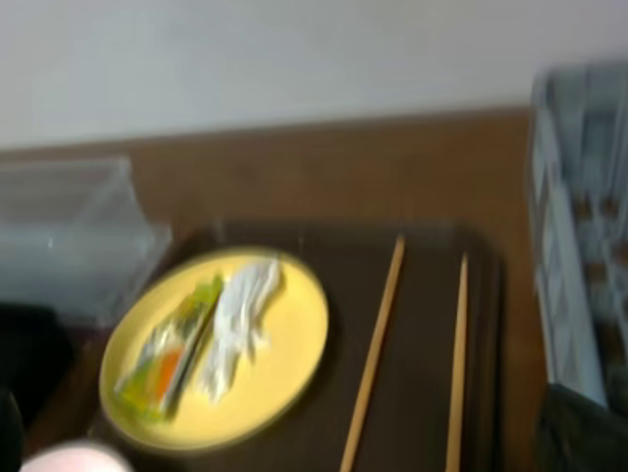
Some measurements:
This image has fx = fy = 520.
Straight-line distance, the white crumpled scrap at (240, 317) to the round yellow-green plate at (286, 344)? approx 0.042 metres
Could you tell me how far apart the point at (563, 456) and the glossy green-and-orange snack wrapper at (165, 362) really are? I get 0.355 metres.
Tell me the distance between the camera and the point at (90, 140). The point at (90, 140) sits about 0.795 metres away.
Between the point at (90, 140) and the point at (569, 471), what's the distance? I get 0.832 metres.
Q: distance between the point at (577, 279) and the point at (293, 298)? Roughly 0.216 metres.
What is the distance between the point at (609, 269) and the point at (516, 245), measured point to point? The distance is about 0.072 metres.
